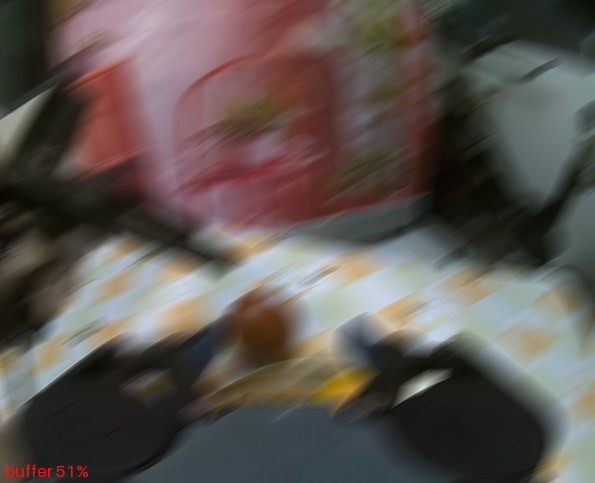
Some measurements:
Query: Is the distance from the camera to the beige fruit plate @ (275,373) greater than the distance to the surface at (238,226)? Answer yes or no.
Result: No.
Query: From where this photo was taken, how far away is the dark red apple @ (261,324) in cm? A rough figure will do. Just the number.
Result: 23
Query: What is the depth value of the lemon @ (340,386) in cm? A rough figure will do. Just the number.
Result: 17
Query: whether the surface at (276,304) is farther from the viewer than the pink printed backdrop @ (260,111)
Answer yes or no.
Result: No.
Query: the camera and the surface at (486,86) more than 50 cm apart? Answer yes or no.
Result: Yes.
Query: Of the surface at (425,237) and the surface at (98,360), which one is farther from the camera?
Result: surface at (425,237)
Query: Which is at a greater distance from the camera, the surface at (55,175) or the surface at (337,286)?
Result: surface at (337,286)
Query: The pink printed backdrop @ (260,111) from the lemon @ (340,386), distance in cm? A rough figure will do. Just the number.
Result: 78
